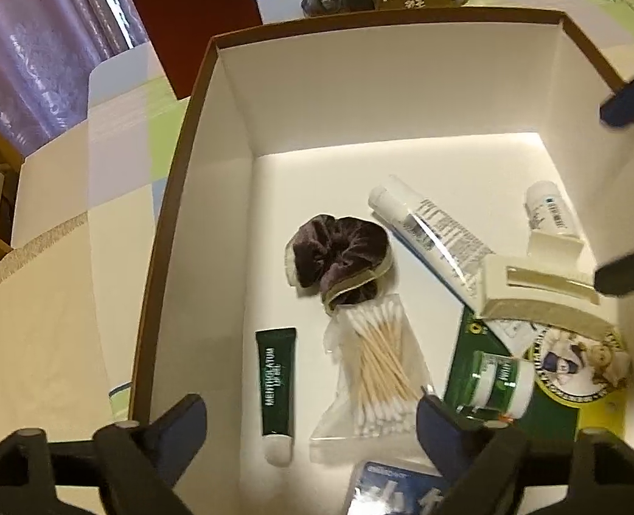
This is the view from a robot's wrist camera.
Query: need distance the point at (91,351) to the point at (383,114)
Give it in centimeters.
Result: around 51.1 centimeters
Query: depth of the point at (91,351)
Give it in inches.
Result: around 23.0 inches
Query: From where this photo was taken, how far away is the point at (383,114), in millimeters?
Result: around 331 millimeters
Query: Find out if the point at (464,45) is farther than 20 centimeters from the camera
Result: yep
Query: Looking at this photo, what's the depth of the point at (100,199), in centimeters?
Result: around 36.9 centimeters
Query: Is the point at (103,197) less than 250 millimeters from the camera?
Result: nope
